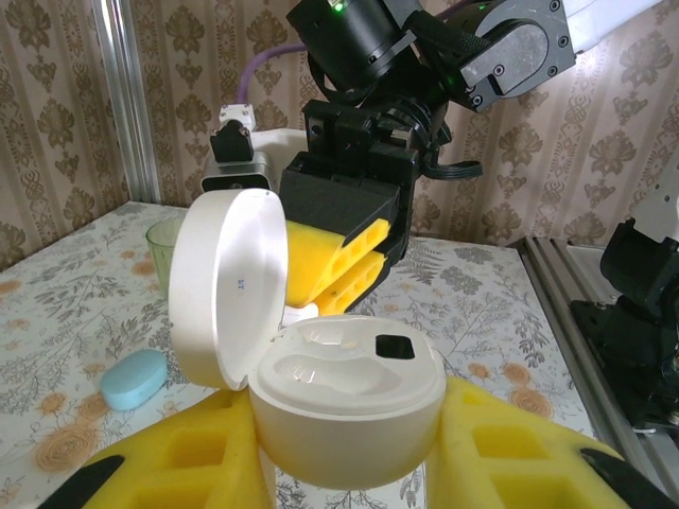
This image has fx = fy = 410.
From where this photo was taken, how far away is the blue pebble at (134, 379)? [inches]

14.1 in

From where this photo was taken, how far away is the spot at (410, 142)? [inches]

8.3 in

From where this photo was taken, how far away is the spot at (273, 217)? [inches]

4.0 in

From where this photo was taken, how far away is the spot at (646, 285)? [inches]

14.8 in

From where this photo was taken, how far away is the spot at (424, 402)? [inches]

2.8 in

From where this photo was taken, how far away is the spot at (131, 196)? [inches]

31.4 in

